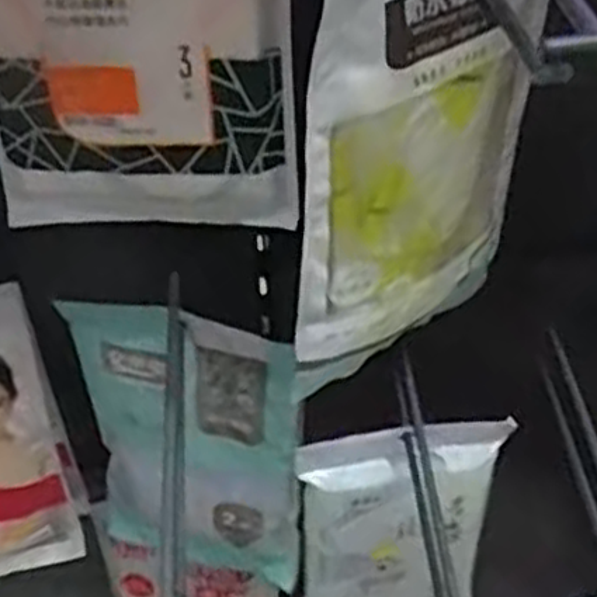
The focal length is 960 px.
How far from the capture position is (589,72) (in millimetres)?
712

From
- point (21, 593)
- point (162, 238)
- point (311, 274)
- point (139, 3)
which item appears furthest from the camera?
point (21, 593)

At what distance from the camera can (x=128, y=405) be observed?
654 millimetres

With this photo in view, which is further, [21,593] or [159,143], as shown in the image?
[21,593]

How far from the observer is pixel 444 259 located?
57.0 cm

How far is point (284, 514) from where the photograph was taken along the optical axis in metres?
0.70

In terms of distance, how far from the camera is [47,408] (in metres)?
0.69

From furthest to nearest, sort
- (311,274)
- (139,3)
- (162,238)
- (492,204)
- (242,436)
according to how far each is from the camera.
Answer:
(162,238) → (242,436) → (492,204) → (311,274) → (139,3)

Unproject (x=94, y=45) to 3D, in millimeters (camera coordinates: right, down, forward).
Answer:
(-101, -125, 470)

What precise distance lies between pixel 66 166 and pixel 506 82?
0.24 metres

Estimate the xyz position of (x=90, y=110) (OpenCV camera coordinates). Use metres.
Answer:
(-0.109, -0.099, 0.499)

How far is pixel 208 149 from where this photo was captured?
51.1 centimetres

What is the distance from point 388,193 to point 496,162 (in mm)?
93

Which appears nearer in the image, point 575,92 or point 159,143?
point 159,143

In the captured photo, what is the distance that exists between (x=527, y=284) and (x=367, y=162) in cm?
34.3

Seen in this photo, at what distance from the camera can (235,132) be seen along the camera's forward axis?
50.5 cm

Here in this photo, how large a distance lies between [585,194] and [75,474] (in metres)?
0.46

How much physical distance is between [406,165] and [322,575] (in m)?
0.38

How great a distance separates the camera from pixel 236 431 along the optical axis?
662 millimetres

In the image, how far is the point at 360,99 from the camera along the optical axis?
45.6 centimetres

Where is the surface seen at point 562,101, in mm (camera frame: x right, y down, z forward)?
(191, -143, 721)

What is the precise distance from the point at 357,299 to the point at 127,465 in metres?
0.27

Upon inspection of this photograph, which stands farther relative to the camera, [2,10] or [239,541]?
[239,541]
